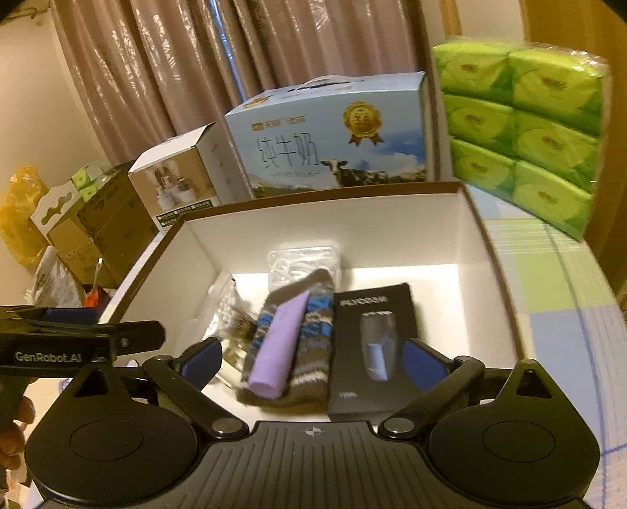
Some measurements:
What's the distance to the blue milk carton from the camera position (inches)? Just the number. 13.4
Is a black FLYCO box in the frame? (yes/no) Yes
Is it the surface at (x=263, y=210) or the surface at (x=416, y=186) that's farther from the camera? surface at (x=263, y=210)
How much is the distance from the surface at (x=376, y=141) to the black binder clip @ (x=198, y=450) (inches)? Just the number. Not in frame
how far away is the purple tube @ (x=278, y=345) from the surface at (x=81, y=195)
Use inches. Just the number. 55.9
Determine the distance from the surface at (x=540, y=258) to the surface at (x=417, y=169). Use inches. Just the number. 8.0
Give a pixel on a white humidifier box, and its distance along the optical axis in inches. (x=173, y=176), 15.3 inches
